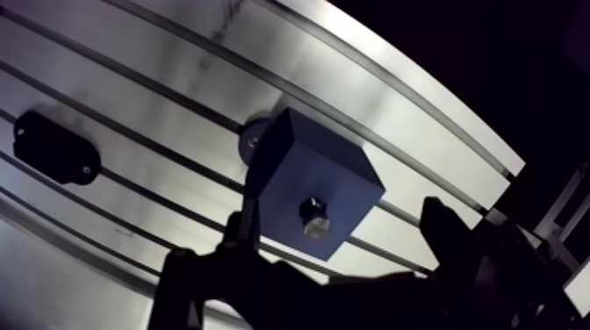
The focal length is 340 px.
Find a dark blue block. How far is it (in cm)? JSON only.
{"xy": [308, 165], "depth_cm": 21.2}
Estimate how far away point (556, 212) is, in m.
1.589
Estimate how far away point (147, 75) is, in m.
0.247
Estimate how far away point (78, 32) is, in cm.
22.5
